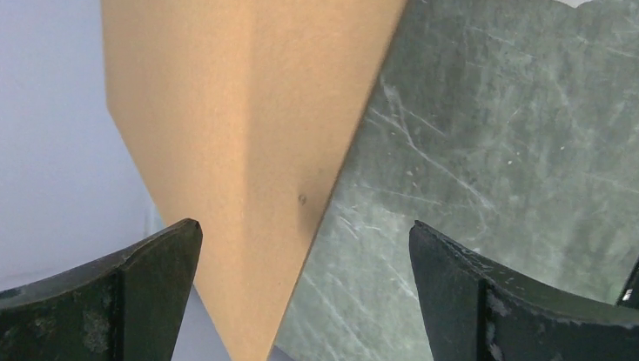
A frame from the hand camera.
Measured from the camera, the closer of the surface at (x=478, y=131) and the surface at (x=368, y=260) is the surface at (x=478, y=131).
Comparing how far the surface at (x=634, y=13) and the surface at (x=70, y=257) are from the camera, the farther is the surface at (x=70, y=257).
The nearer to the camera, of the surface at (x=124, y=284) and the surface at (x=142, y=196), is the surface at (x=124, y=284).
